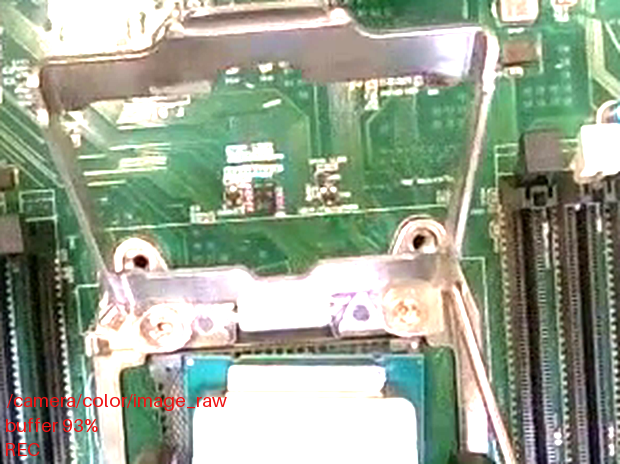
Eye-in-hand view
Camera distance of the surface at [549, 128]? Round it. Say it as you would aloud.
sixteen centimetres
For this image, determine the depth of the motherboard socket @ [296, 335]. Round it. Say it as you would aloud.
sixteen centimetres
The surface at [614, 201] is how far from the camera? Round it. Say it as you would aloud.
fifteen centimetres
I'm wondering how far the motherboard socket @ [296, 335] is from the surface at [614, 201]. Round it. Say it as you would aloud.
six centimetres
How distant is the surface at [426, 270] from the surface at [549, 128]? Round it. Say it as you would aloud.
four centimetres
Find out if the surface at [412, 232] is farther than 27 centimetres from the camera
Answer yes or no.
no
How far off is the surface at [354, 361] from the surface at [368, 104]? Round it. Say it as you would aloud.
five centimetres
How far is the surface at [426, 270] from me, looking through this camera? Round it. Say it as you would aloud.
sixteen centimetres
